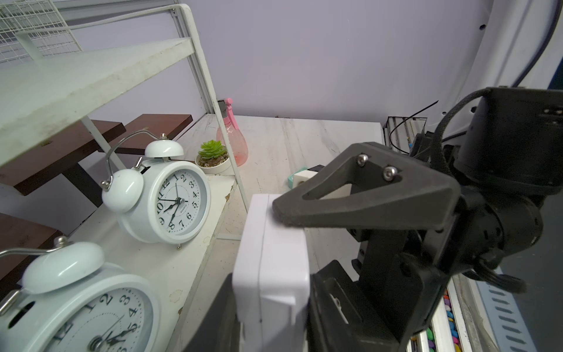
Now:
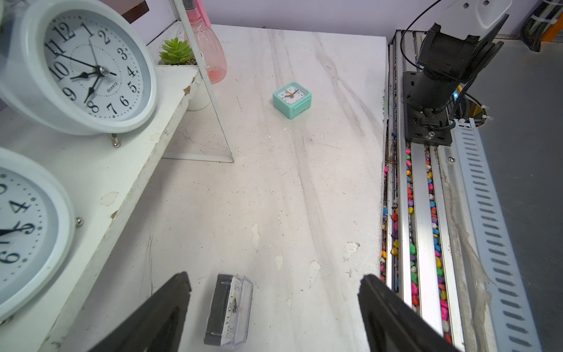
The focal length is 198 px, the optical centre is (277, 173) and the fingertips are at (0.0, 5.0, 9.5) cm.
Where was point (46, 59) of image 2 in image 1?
[156, 206]
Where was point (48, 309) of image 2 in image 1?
out of view
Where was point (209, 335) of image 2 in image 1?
out of view
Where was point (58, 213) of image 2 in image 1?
[153, 315]
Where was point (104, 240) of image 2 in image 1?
[173, 333]
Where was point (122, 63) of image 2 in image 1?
[190, 190]
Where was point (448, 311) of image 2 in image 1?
out of view
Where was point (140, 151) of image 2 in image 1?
[196, 252]
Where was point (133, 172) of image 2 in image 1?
[192, 272]
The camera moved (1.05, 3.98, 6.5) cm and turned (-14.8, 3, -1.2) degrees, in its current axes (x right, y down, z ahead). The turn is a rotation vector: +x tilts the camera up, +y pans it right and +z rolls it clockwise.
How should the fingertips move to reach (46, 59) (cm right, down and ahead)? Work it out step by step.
In image 1: (156, 206)
Lens distortion: small
Without the rotation = (156, 206) rotated by (14.8, -3, 1.2) degrees = (142, 152)
Disparity in x = 142 − 46 = 96 px
Pixels from centre = 142 − 277 = -135 px
Depth = (focal length × move right − pixels from centre × move ahead) ÷ disparity = (198 × 1.05 − (-135) × 6.5) ÷ 96 = (207.9 − (-877.5)) ÷ 96 = 1085.4 ÷ 96 = 11.3 cm
Right of the camera ≈ -13.3 cm
Down from the camera ≈ -6.1 cm
Offset = (right, down, depth) − fingertips = (-13.3, -6.1, 11.3) − (0.0, 5.0, 9.5) = (-13.3, -11.1, 1.8) cm
Would the fingertips close on that exact spot? no
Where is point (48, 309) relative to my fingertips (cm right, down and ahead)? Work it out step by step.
In image 1: out of view, so can't triangulate
Depth by eye ≈ 10.6 cm
Right of the camera ≈ -12.3 cm
Down from the camera ≈ 6.8 cm
Offset = (right, down, depth) − fingertips = (-12.3, 6.8, 10.6) − (0.0, 5.0, 9.5) = (-12.3, 1.8, 1.1) cm
Would the fingertips close on that exact spot? no
